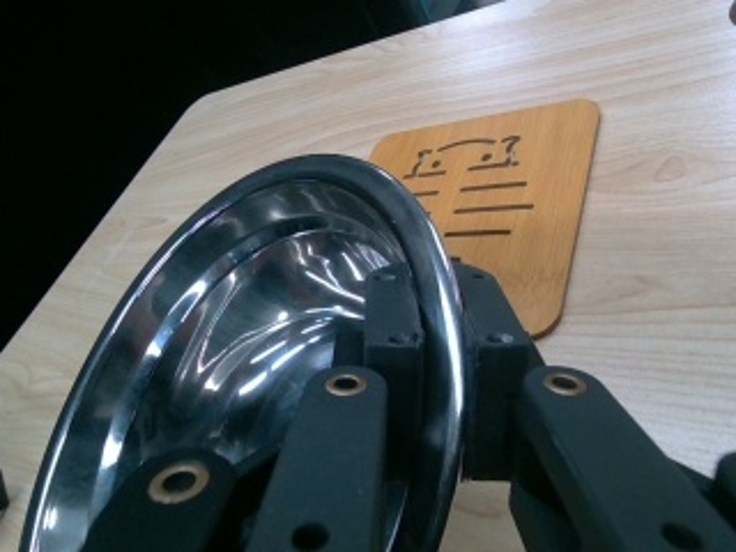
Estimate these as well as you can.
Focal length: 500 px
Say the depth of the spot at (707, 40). 9.4 in
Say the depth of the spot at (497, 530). 6.4 in
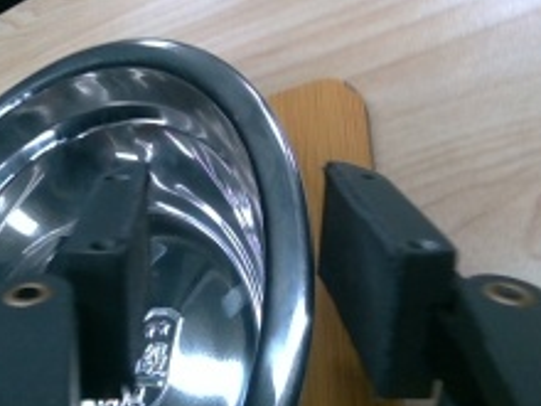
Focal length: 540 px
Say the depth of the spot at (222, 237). 5.0 in
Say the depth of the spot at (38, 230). 6.2 in
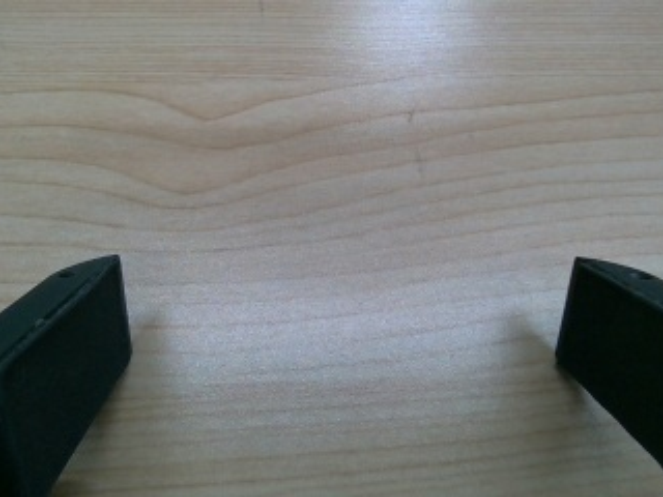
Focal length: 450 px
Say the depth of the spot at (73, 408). 2.6 in
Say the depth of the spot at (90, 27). 5.6 in
